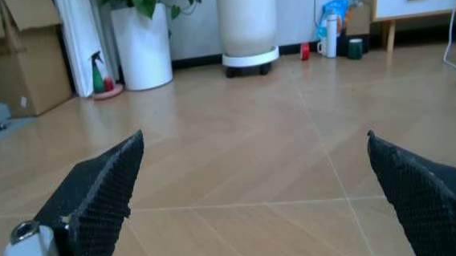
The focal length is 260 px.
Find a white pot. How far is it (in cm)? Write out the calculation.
Pixel: (141, 35)
Edges: (118, 50), (169, 44)
Apparent span = √((169 - 118)² + (50 - 44)²) = 51 px
Real span ≈ 34.7 cm
Depth = focal length × real span / apparent span = 260 × 34.7 / 51 = 176.9 cm
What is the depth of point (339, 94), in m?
1.250
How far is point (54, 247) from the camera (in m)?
0.067
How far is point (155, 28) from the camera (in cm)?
173.8
